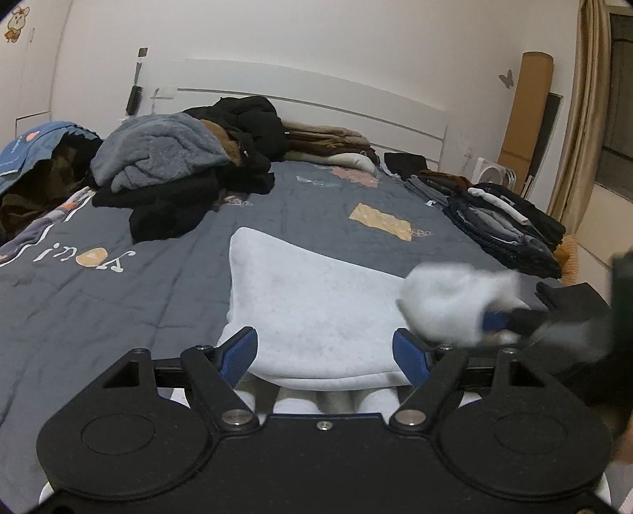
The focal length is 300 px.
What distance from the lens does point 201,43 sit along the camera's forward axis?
51.42 inches

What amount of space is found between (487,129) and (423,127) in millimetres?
588

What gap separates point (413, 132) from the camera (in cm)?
175.7

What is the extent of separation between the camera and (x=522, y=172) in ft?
5.483

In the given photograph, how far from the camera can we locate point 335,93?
1.565 meters

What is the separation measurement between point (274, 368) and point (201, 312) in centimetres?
18.2

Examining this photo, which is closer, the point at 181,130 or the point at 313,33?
the point at 181,130

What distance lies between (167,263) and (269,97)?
1437 millimetres

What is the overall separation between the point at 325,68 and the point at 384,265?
146.2cm

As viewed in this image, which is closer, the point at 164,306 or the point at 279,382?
the point at 279,382

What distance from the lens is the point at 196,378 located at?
0.075 m

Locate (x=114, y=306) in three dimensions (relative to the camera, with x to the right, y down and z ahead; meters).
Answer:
(-0.282, 0.063, 0.319)

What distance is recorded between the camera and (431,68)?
5.175ft

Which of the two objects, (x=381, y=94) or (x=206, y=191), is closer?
(x=206, y=191)

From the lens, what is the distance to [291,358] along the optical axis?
0.246 m

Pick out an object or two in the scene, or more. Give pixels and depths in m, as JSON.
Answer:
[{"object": "white garment", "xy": [313, 312], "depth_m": 0.310}, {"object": "grey quilt", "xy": [119, 308], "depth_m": 0.320}]

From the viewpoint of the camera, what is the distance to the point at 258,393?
247mm

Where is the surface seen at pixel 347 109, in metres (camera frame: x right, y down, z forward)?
(0.136, -0.911, 1.624)
